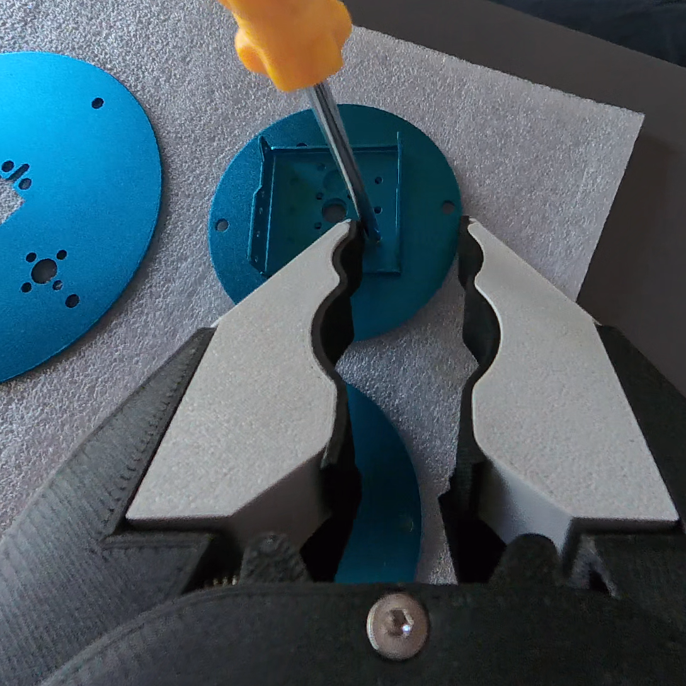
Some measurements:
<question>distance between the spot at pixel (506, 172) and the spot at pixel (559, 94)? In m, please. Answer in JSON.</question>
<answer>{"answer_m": 0.034}</answer>
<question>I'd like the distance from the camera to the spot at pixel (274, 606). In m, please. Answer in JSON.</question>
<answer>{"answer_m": 0.058}</answer>
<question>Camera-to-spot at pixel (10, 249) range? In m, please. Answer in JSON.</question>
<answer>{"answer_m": 0.179}</answer>
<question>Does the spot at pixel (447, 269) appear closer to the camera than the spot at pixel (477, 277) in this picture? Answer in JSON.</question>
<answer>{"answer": false}</answer>
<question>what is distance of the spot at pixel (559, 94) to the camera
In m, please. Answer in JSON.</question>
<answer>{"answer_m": 0.150}</answer>
